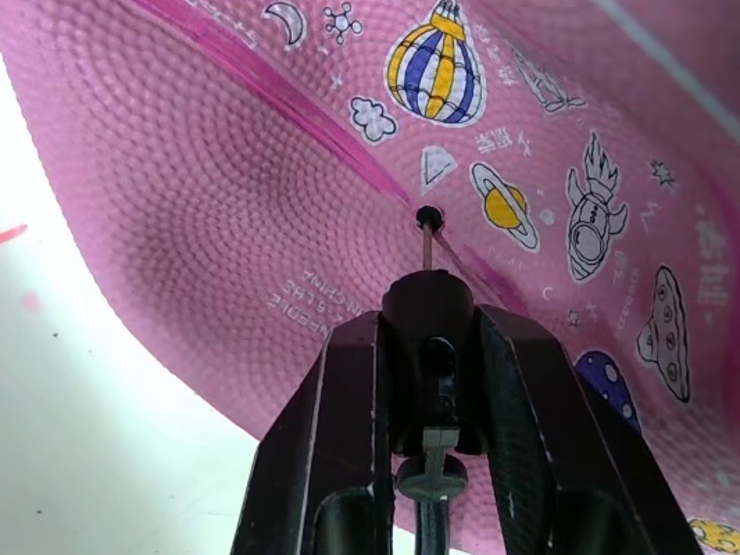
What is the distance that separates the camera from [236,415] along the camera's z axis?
0.114 metres

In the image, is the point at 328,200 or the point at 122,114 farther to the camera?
the point at 328,200

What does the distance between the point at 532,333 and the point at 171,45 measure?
76mm

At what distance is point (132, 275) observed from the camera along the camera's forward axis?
0.104m

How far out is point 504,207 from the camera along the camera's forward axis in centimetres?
11.6

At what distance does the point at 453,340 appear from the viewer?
88mm

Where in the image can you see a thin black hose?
(428, 547)

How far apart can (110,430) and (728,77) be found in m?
0.182

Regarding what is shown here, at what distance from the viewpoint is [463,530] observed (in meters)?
0.109

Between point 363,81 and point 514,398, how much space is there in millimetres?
71

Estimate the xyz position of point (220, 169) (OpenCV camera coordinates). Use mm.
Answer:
(-28, -20, 104)

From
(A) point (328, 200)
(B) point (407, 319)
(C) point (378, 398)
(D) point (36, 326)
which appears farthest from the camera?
(D) point (36, 326)

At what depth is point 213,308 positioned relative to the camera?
0.357 ft

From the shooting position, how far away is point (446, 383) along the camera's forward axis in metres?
0.085

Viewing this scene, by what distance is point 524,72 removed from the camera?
0.098 m

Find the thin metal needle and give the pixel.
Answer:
[428, 244]

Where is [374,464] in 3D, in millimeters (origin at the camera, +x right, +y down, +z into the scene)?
(1, 21, 61)
